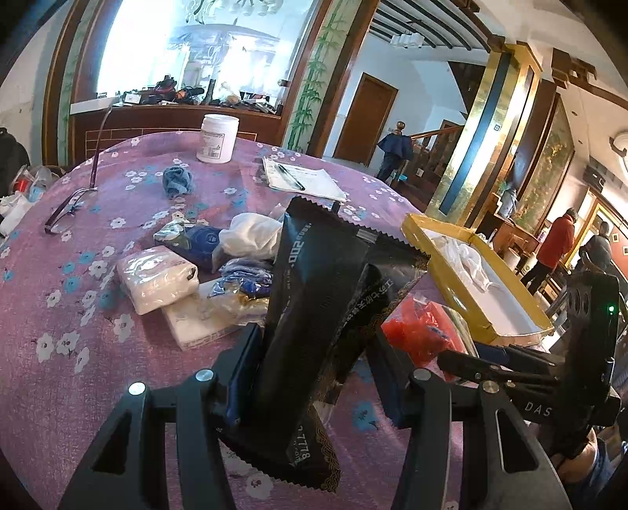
The camera sees the spot at pixel <502, 159> at a depth of 158.2 cm.
The z-distance from the camera to the white jar at <216, 137> is 44.1 cm.
The range from the camera to the white cloth at <251, 235> is 21.9 cm.
The 3D distance between the blue rag at <179, 180> and the black foil packet at <325, 313> comes to 33.4 cm.
From the viewpoint of this photo, the blue rag at <179, 180> is 30.3 cm away.
Depth-wise, of the black foil packet at <325, 313> and the pen at <291, 176>, the nearer is the black foil packet.
In this image, the depth of the spot at pixel <441, 395> is roughly 6.3 cm.
Of the spot at pixel <253, 204> and the spot at pixel <410, 259>, the one in front from the camera's view is the spot at pixel <410, 259>.
